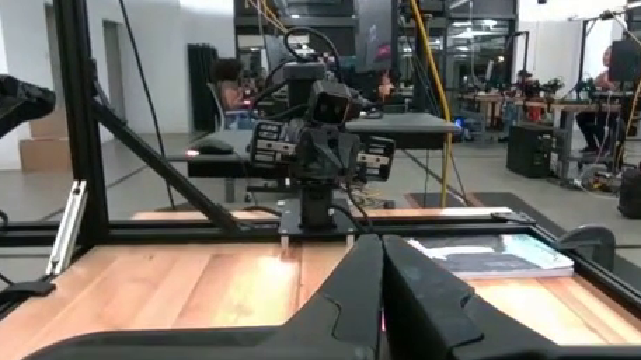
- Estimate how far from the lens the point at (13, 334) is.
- 0.49 m
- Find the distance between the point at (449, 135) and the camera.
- 1.23 m
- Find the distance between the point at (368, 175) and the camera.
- 0.61 m
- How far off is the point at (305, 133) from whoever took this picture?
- 0.57 m
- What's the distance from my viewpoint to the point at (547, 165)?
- 4.78 m
